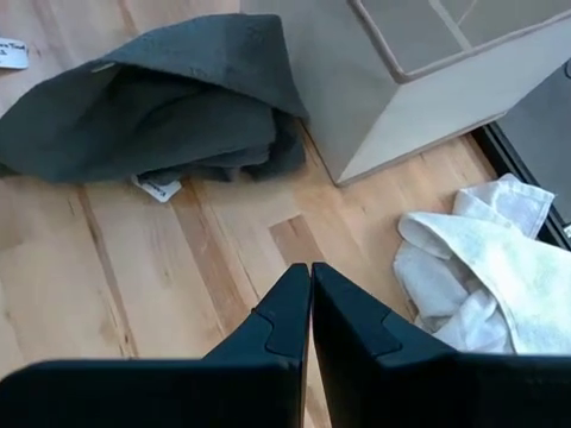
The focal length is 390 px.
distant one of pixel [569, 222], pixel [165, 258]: pixel [569, 222]
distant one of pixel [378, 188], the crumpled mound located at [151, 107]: pixel [378, 188]
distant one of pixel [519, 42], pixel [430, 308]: pixel [430, 308]
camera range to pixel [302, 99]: 44.5cm
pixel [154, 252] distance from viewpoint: 40.2cm
